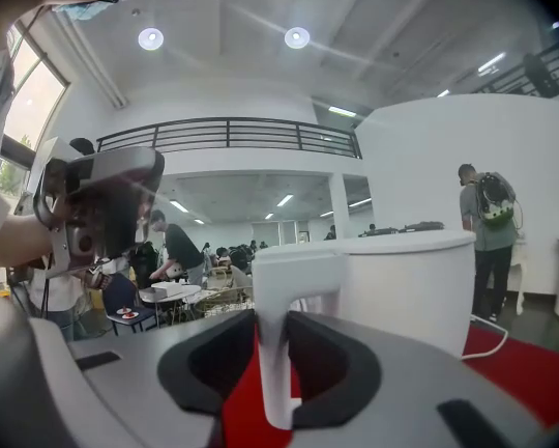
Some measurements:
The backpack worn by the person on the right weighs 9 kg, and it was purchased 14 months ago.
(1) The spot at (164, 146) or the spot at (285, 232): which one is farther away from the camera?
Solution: The spot at (285, 232).
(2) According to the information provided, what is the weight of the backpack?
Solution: 9 kg
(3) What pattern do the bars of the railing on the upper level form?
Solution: Dark horizontal lines
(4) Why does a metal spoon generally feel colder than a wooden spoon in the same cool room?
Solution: Metal conducts heat away from the hand more quickly than wood does.
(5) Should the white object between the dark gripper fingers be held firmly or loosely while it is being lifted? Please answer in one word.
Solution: Firmly
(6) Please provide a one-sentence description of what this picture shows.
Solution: A wide-angle view from behind a dark gripper holding a white object shows a large, bright hall with a railed upper level, a curved white structure, and several people in the background.
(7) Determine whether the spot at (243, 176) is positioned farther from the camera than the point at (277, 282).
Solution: Yes.
